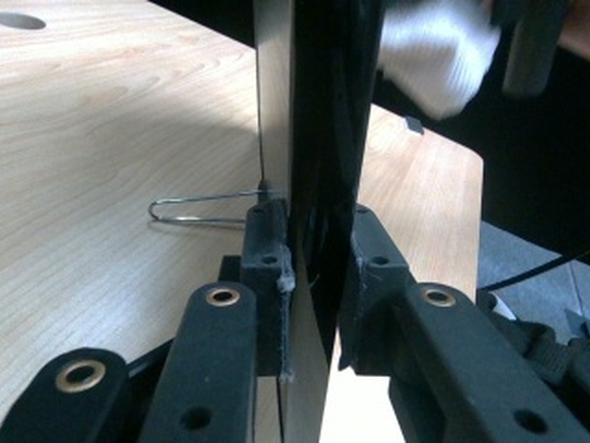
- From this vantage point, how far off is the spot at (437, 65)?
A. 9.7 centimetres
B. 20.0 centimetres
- B
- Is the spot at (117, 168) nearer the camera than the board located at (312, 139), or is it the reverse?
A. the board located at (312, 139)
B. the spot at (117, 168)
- A
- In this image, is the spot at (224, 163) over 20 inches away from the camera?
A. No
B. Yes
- A
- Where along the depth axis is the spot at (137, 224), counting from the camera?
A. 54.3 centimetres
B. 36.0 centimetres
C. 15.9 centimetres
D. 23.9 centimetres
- D
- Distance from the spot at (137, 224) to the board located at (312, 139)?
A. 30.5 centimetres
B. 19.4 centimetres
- B
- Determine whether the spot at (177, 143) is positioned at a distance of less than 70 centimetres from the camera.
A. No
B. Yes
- B
